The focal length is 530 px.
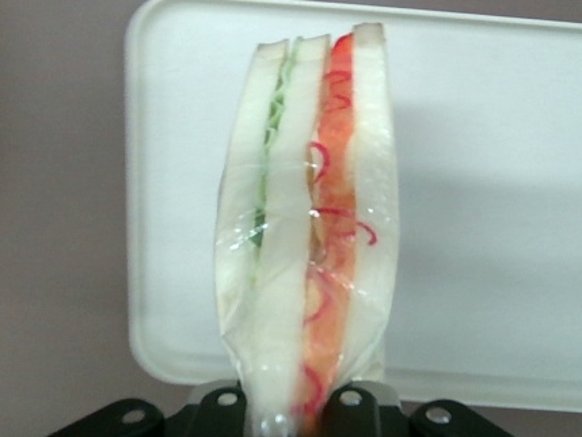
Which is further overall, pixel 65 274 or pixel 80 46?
pixel 65 274

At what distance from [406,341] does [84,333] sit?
23.3cm

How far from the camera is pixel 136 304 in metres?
0.39

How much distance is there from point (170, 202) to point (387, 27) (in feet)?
0.60

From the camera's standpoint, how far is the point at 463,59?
1.042 ft

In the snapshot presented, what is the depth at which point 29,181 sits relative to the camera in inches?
14.81

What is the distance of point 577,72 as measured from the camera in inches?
12.23

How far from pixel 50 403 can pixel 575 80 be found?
43.9cm

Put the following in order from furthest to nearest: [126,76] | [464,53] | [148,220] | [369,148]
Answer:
[148,220] > [126,76] > [464,53] > [369,148]

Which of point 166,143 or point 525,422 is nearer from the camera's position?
point 166,143

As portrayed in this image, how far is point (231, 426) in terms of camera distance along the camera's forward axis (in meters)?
0.11

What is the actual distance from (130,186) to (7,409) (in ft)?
0.67

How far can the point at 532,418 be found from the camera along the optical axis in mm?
380

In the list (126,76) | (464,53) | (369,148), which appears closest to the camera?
(369,148)

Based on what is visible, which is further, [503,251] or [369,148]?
[503,251]

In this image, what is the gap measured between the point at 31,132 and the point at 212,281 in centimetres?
15.6

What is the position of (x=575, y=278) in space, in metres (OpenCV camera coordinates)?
(0.196, 0.042, 0.346)

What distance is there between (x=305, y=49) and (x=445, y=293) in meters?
0.23

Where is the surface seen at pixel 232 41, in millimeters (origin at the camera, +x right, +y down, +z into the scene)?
(-36, -112, 332)

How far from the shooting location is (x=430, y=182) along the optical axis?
1.117 ft

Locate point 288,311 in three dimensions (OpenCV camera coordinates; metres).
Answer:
(0.000, 0.022, 0.128)

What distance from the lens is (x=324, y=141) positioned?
0.485ft

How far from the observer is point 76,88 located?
1.165 ft
